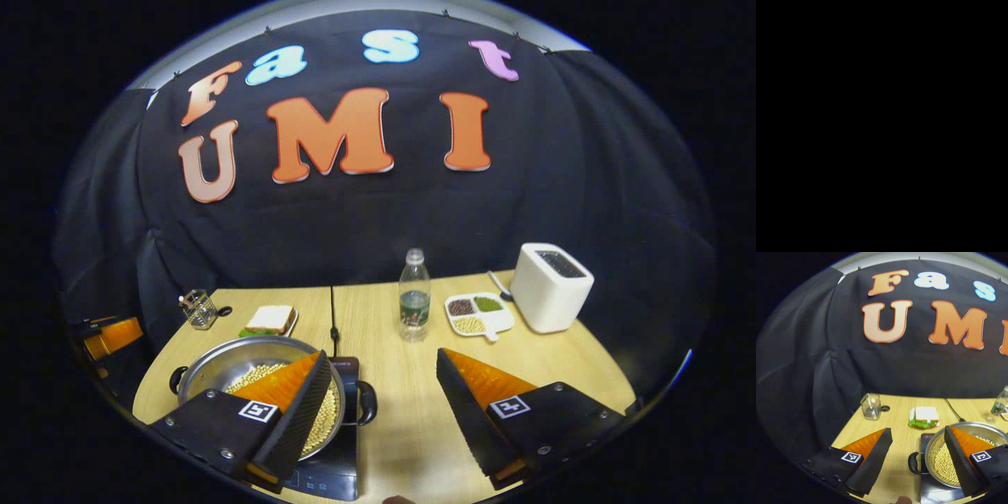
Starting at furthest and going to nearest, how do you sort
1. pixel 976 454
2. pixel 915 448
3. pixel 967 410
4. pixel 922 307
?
pixel 922 307 > pixel 967 410 > pixel 915 448 > pixel 976 454

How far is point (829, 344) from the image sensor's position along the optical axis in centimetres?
72.5

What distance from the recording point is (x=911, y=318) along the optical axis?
0.50 m

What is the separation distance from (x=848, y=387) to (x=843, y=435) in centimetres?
51.1

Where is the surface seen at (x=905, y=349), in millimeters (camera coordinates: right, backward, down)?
(122, -579, -174)

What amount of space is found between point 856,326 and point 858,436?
2.142ft

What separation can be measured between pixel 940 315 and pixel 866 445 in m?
0.63

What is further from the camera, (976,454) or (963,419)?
(963,419)

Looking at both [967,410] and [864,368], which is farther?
[864,368]

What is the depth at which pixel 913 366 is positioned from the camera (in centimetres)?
60.1

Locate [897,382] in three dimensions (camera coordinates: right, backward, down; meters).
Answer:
(0.096, -0.677, 0.030)

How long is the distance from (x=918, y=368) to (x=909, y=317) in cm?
32.6

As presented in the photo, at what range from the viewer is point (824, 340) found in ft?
2.23

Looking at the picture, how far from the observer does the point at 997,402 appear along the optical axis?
22.7cm

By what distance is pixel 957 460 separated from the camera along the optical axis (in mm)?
52

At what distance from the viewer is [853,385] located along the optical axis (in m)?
0.81

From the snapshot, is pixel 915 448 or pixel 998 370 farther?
pixel 998 370

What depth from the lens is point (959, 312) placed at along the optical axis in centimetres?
38.3

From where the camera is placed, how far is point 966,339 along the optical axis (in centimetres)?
43.6

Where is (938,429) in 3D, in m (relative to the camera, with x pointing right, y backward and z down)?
(0.190, -0.327, 0.215)

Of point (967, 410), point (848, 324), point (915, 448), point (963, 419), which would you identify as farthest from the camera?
point (848, 324)

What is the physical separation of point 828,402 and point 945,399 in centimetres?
71.8

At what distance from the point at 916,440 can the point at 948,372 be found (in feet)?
1.49
